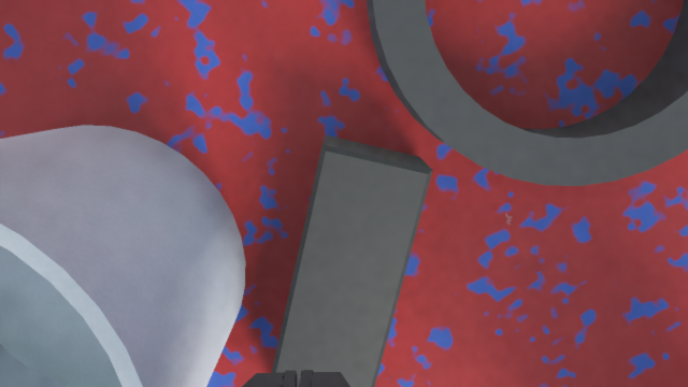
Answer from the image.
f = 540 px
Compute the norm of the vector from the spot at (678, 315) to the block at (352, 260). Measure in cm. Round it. Roughly 11 centimetres.
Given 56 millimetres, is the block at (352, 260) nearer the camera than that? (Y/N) N
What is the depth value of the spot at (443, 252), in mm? 164 millimetres or so.
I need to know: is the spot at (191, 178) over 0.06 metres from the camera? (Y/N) Y
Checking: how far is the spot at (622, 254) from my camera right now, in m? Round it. Estimated at 0.16 metres.
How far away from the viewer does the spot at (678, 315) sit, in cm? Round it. 17 centimetres.
